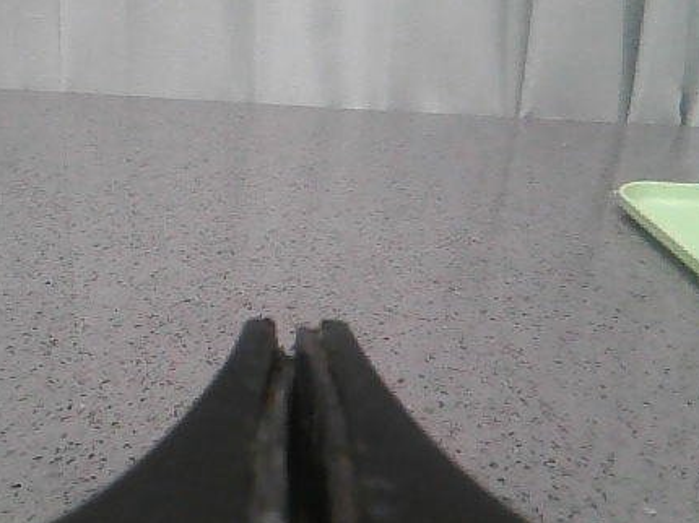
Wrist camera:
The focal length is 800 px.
Which sits in front relative to the camera, pixel 377,43 or pixel 529,484?
Answer: Pixel 529,484.
Which sits in front relative to the camera, pixel 112,69 or pixel 405,249?
Answer: Pixel 405,249.
What's the camera depth reading for pixel 4,51, in cm?
Answer: Around 72.3 cm.
depth of pixel 173,67
(Unit: cm)
Answer: Around 74.2 cm.
Tell me the distance from the camera to pixel 337,41. (Unit: cm)
Answer: Around 74.6 cm.
If you measured straight from pixel 173,67 to pixel 405,249 with a ruler, what would you get, in cm?
Answer: Around 39.9 cm.
